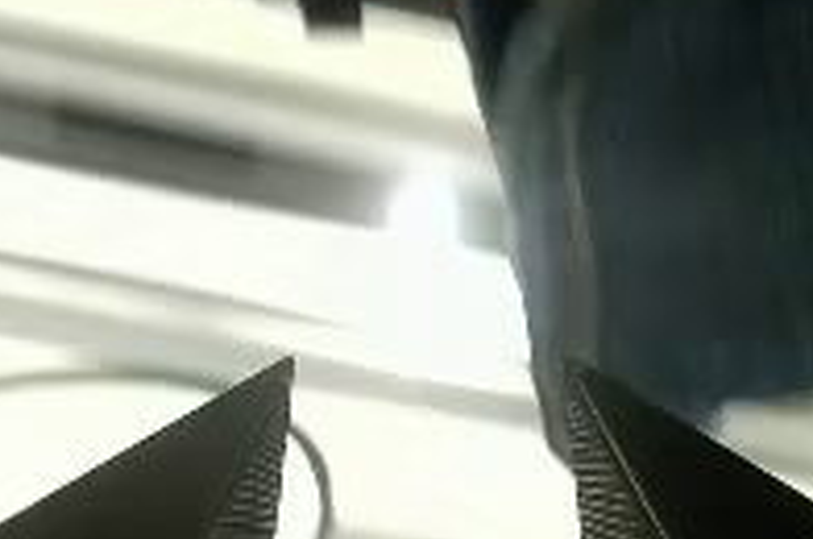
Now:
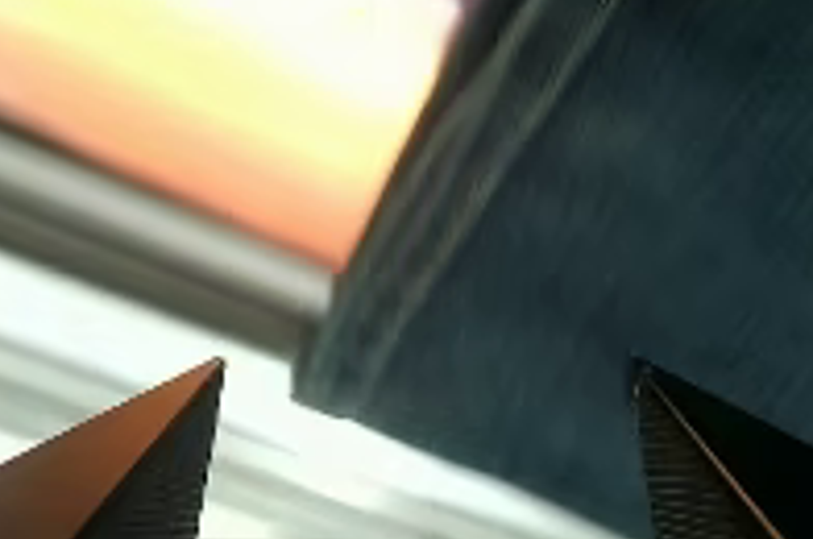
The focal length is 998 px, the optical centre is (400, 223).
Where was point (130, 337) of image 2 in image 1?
out of view
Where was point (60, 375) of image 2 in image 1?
out of view
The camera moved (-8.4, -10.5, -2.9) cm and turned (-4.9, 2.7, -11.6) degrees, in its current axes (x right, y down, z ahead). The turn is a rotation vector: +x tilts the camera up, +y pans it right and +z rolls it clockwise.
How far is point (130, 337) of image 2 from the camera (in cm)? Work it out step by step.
In image 1: out of view, so can't triangulate
Estimated depth ≈ 28.9 cm
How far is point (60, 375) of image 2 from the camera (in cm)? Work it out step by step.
In image 1: out of view, so can't triangulate
Estimated depth ≈ 30.1 cm
